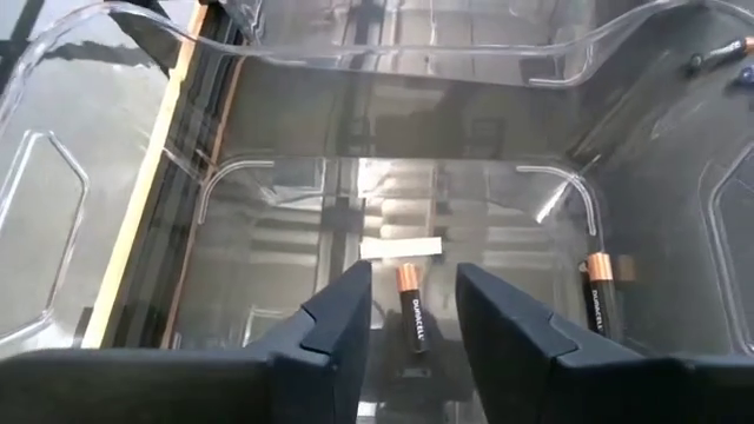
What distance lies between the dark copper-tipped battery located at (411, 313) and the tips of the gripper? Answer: 10.8 cm
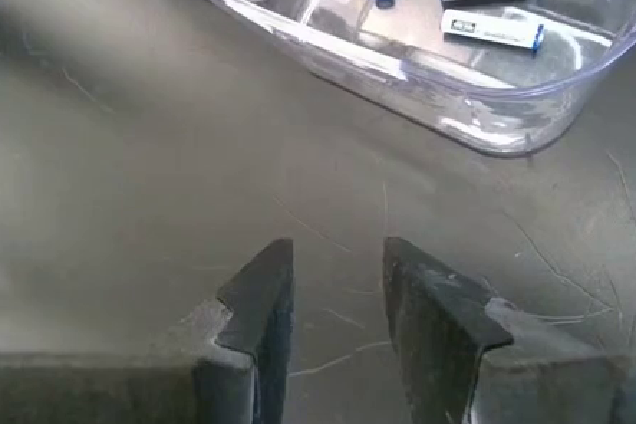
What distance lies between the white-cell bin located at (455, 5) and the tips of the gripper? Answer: 17.0 cm
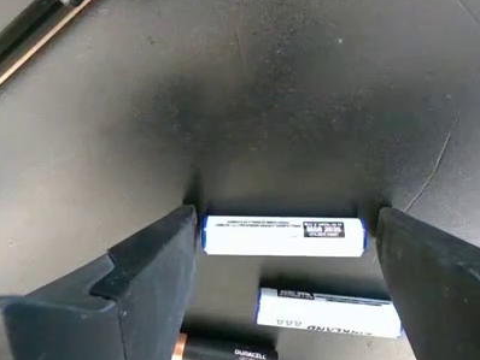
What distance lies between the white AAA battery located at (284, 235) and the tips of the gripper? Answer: 0.3 cm
